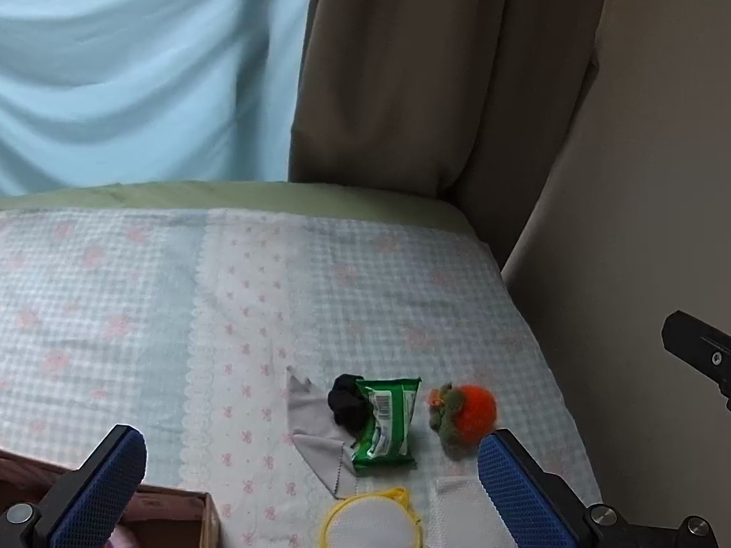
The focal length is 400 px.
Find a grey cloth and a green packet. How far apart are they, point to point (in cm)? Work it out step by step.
Grey cloth: at (322, 442), depth ≈ 44.8 cm
Green packet: at (383, 442), depth ≈ 41.6 cm
Gap across the image ≈ 6.7 cm
Depth gap = 44.8 − 41.6 = 3.2 cm
Distance = √(gap across the image² + depth gap²) = √(6.7² + 3.2²) = 7.4 cm
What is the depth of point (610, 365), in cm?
57.1
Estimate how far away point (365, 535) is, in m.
0.370
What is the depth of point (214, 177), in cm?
100.2
